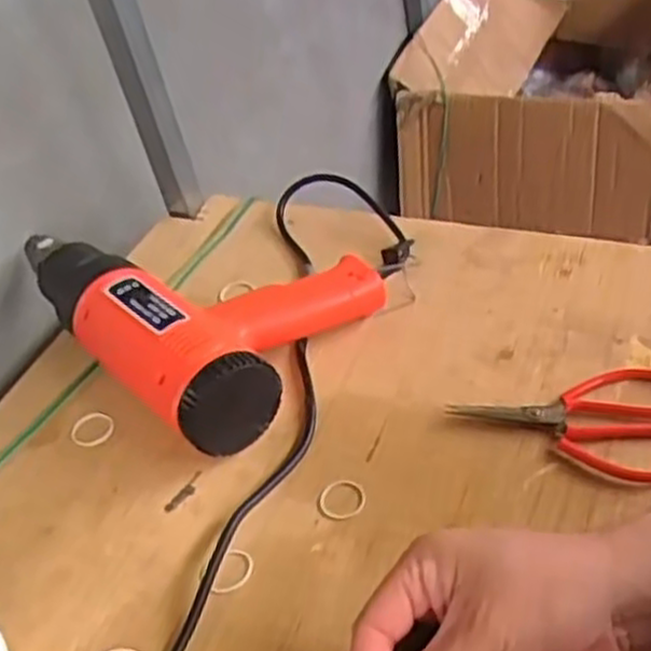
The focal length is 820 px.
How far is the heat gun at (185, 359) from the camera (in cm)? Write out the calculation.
Edges: (34, 274), (387, 295)
True size ≈ 26.7 cm
Size in pixels = √((387 - 34)² + (295 - 274)²) = 354 px
Depth = focal length × true size / size in pixels = 820 × 26.7 / 354 = 61.8 cm
